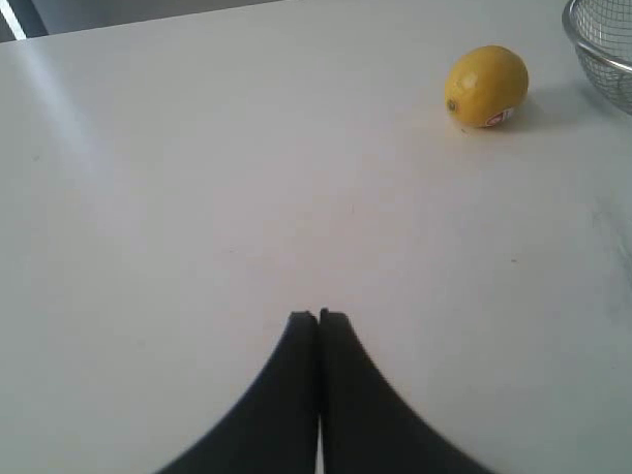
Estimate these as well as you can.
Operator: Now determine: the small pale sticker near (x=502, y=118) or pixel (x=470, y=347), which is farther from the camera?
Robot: small pale sticker near (x=502, y=118)
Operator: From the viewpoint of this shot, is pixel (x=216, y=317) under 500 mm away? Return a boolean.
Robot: True
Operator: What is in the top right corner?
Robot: A metal wire mesh basket or strainer
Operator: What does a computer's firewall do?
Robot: It filters network traffic to block unwanted connections.
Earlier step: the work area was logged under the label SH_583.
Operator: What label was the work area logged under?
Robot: The work area was logged under SH_583.
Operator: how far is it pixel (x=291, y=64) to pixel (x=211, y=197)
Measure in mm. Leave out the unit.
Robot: 216
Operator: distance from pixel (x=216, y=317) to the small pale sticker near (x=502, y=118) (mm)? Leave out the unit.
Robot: 254
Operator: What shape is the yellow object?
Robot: It is a rounded oval.
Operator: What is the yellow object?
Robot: A lemon, by its look
